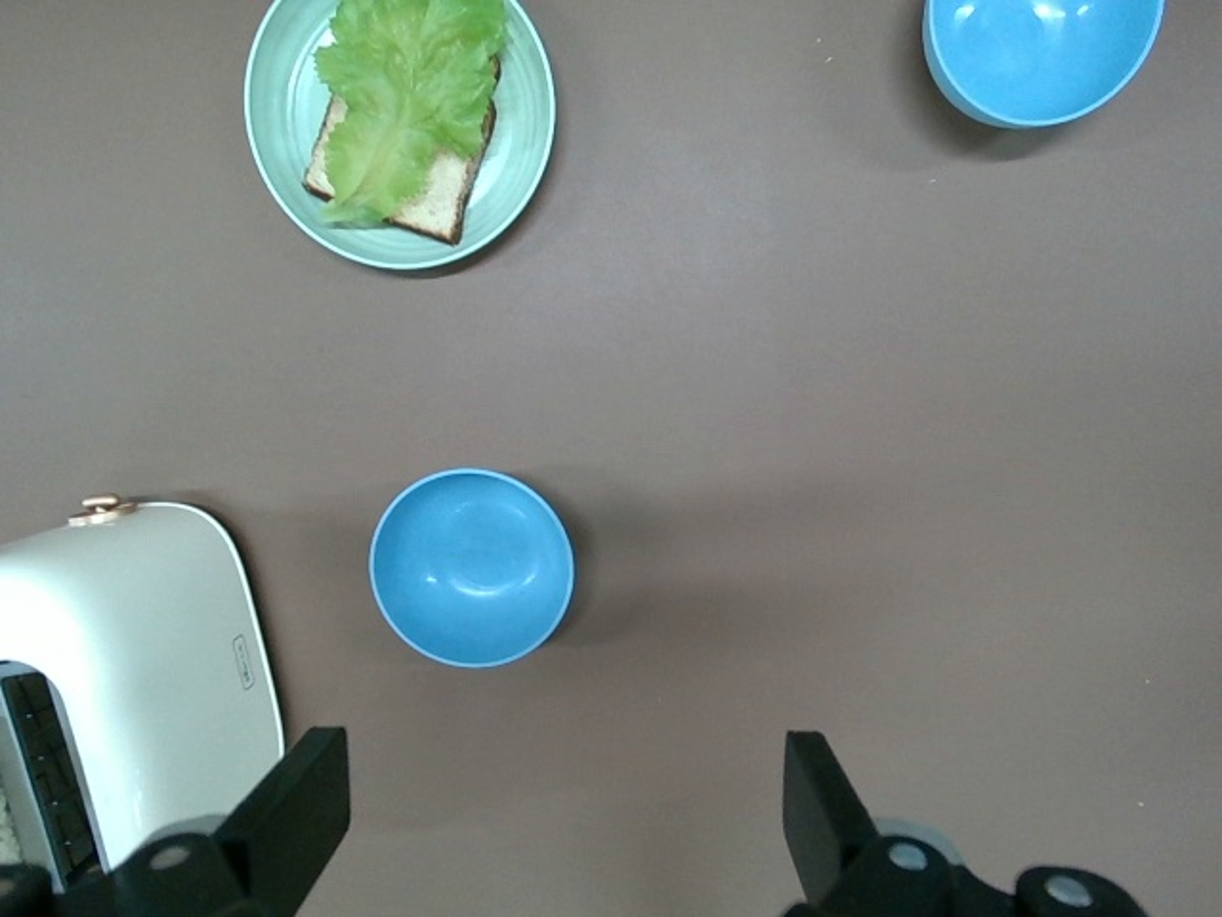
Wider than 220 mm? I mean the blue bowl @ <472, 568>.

no

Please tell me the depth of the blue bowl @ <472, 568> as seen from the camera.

Maybe 52.4 cm.

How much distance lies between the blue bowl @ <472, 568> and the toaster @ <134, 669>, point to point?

About 20.7 cm apart.

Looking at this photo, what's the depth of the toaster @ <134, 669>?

The depth is 40.5 cm.

